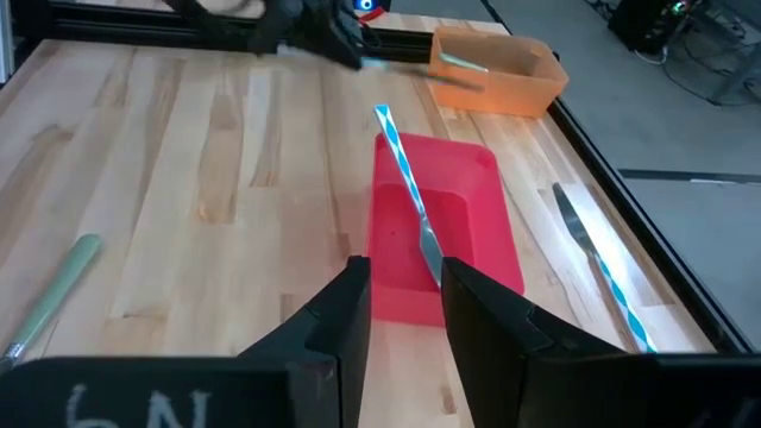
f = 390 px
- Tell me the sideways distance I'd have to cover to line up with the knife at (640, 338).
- 228 mm right
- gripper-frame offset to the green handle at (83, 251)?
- 260 mm left, then 90 mm down, then 195 mm forward
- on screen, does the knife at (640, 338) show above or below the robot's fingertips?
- below
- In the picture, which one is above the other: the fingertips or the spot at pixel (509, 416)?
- the fingertips
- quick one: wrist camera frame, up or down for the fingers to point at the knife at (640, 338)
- down
